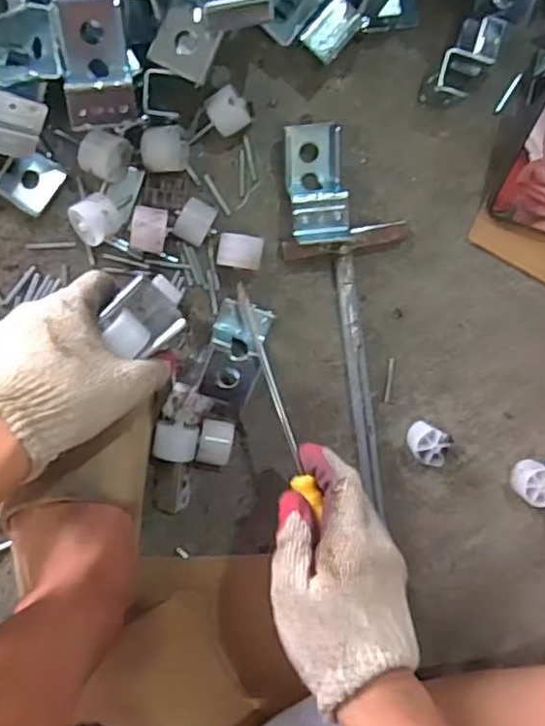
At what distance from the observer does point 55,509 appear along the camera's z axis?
1.455 feet

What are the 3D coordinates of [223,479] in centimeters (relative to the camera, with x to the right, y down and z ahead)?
(-4.2, 9.8, 54.2)

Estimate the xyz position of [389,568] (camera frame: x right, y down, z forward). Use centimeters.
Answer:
(7.4, 12.9, 41.0)

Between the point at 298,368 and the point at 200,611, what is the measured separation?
0.721 ft

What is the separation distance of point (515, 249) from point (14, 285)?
421 millimetres

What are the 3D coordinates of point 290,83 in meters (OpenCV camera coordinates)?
(0.015, -0.229, 0.498)

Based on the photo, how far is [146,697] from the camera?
0.53m

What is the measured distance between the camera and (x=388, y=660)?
380 millimetres

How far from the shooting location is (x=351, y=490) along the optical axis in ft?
1.36

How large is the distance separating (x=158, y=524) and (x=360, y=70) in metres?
0.41

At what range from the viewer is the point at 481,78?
51.7cm

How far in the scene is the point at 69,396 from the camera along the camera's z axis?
351 millimetres

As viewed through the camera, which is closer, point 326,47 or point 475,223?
point 326,47

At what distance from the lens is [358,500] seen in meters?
0.41

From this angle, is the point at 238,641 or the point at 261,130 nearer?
the point at 261,130

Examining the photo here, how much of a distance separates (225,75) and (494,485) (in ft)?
1.39

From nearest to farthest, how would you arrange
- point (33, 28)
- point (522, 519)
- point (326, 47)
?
point (33, 28) < point (326, 47) < point (522, 519)

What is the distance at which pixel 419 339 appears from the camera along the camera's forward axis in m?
0.55

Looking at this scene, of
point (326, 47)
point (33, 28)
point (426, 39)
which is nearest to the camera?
point (33, 28)

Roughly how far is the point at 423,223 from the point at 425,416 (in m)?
0.17

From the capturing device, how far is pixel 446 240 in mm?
534

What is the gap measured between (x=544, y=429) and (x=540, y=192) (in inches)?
8.25

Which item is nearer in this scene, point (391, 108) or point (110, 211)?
point (110, 211)
